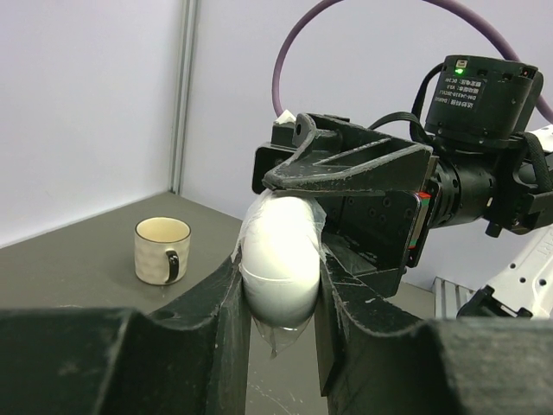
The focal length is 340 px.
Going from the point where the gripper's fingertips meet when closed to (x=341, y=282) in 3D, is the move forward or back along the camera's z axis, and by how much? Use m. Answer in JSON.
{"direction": "back", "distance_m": 0.050}

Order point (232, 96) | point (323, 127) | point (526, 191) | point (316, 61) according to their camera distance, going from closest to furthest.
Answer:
point (323, 127) → point (526, 191) → point (316, 61) → point (232, 96)

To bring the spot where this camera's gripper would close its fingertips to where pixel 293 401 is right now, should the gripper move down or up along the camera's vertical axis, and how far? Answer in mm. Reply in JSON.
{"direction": "down", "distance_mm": 218}

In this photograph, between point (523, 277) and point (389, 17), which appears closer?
point (523, 277)

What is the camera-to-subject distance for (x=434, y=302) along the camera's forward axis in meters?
0.681

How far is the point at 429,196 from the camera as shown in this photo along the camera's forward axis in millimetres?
172

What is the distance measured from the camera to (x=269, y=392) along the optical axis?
417mm

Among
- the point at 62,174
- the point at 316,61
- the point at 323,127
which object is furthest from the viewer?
the point at 316,61

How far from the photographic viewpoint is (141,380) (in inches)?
1.57

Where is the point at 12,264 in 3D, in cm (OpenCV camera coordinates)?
(-43.1, 9.1, 53.5)

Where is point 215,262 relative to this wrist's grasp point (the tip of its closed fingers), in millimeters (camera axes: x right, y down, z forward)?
(-128, 87, 508)

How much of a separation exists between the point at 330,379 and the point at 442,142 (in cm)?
20.5

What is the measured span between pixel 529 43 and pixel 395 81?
228 millimetres

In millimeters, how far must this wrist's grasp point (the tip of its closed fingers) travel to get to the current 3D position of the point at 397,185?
60

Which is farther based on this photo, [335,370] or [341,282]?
[341,282]

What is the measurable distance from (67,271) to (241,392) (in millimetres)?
565

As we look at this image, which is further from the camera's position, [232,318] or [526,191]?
[526,191]

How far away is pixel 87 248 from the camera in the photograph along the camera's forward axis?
614mm

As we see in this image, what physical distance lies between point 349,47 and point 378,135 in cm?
61.1

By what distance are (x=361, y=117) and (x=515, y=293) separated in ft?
1.500

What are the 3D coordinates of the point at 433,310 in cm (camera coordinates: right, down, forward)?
(29.6, 19.9, 65.1)

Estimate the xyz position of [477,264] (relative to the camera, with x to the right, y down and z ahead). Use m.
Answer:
(0.426, 0.122, 0.726)

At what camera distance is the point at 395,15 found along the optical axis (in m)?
0.654

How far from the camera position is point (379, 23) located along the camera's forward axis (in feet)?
2.196

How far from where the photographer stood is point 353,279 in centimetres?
10.3

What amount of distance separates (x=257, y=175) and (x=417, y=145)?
0.151 m

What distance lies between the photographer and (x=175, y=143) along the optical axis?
928mm
